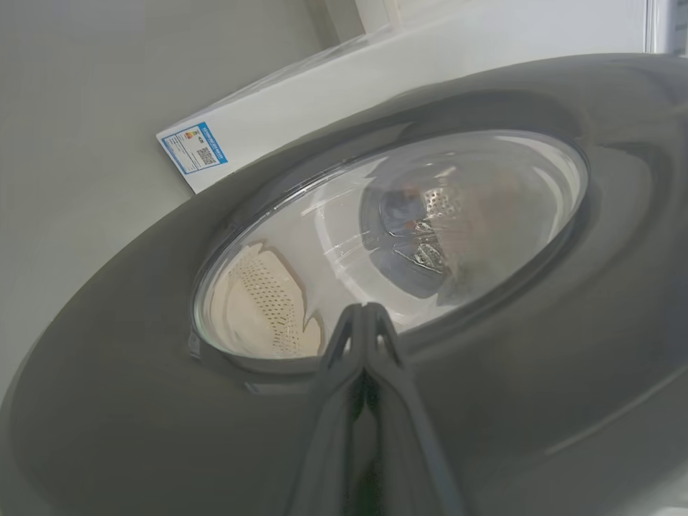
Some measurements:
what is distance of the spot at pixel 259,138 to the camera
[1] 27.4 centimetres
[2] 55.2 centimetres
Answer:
2
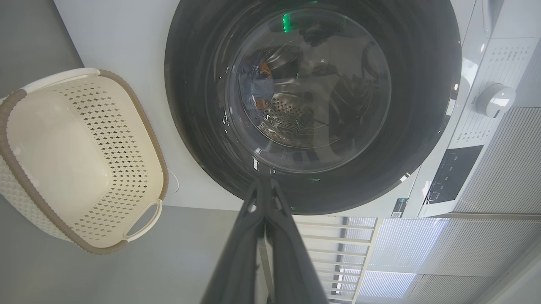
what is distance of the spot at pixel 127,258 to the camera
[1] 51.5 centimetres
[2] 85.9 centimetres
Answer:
1
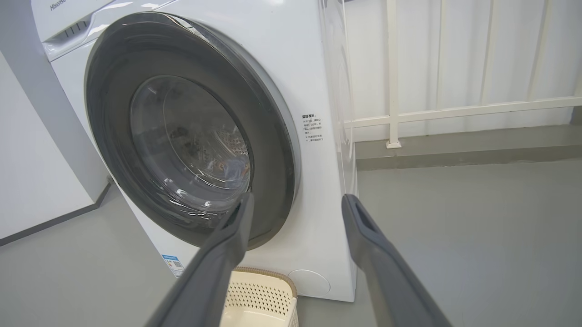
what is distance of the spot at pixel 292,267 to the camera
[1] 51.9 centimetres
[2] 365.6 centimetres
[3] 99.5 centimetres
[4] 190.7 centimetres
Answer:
1
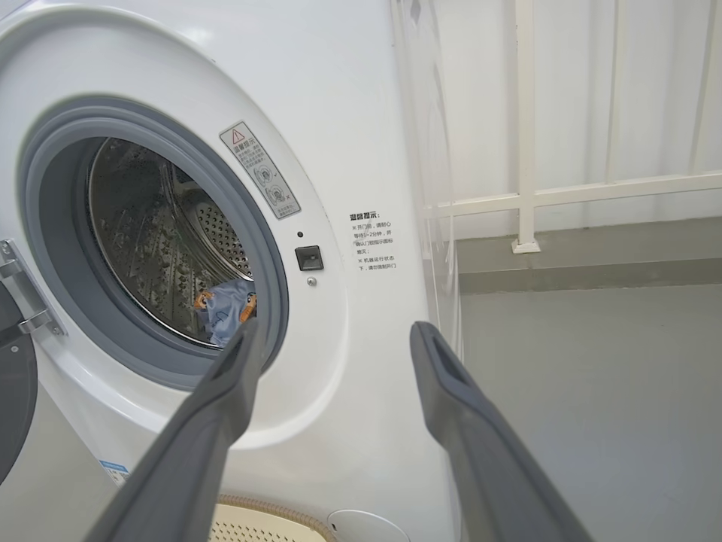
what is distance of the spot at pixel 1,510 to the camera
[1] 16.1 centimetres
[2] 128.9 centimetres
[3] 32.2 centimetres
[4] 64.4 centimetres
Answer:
4
